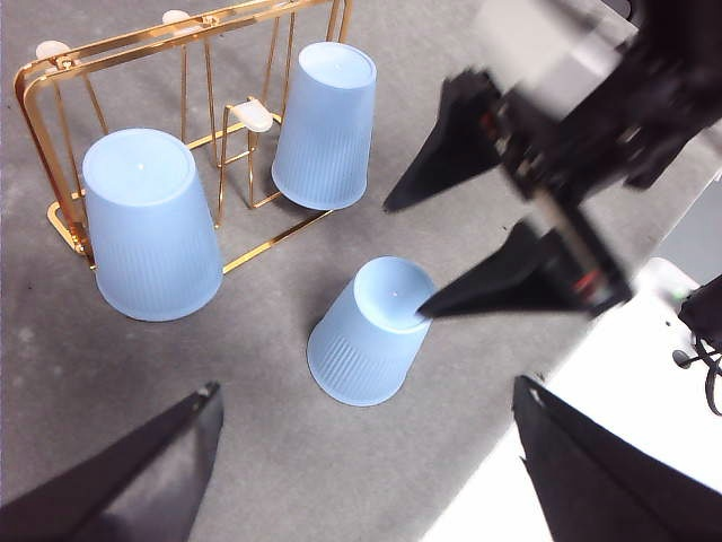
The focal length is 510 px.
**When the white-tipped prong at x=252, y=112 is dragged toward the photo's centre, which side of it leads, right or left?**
right

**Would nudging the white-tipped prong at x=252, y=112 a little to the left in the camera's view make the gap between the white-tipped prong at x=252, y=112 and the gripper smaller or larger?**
larger

